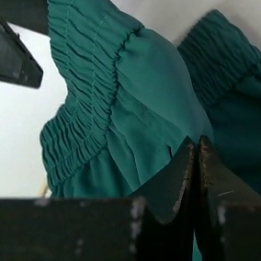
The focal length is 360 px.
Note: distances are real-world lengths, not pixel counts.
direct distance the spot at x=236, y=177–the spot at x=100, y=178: 20 centimeters
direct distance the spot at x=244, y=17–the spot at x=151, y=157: 13 centimeters
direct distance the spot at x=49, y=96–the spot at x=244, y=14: 21 centimeters
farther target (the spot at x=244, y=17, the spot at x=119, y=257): the spot at x=244, y=17
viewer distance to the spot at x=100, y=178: 29 centimeters
